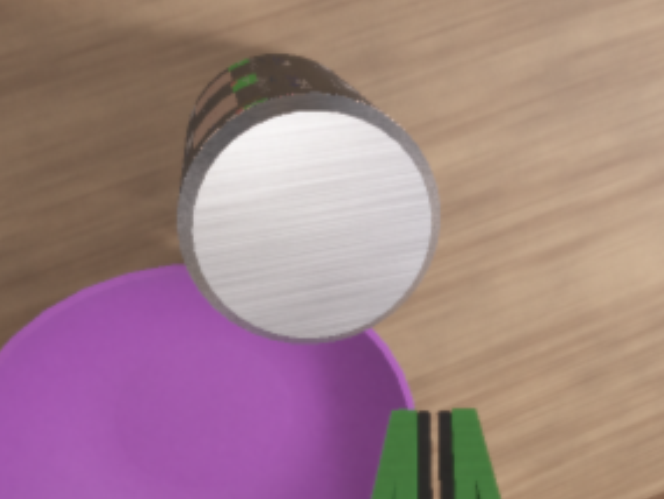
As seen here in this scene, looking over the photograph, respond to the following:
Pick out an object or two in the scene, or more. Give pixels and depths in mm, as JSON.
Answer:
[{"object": "can", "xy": [301, 204], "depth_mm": 205}, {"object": "bowl", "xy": [173, 458], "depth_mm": 348}]

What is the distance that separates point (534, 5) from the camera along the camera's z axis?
30.5 centimetres

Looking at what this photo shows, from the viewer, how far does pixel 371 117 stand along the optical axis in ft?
0.660

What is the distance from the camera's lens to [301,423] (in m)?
0.352

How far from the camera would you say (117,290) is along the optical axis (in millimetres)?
285

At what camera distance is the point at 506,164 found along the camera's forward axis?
12.88 inches

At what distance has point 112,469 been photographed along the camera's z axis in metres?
0.344

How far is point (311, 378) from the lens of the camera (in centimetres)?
34.3
